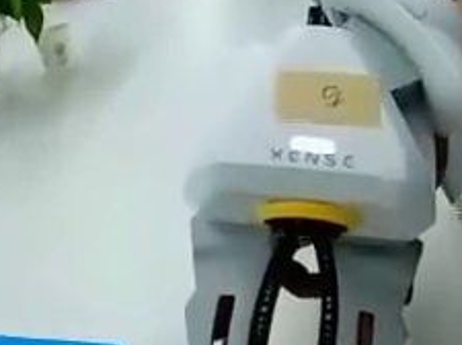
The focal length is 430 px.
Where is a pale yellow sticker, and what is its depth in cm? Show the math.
Location: (315, 97)
Endpoints: (275, 95), (377, 100)
Size in the image = √((377 − 275)² + (100 − 95)²) = 102 px
True size ≈ 2.5 cm
Distance = focal length × true size ÷ size in the image = 430 × 2.5 ÷ 102 = 10.5 cm
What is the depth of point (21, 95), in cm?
62.5
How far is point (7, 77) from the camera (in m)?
0.72
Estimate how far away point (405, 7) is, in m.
0.10
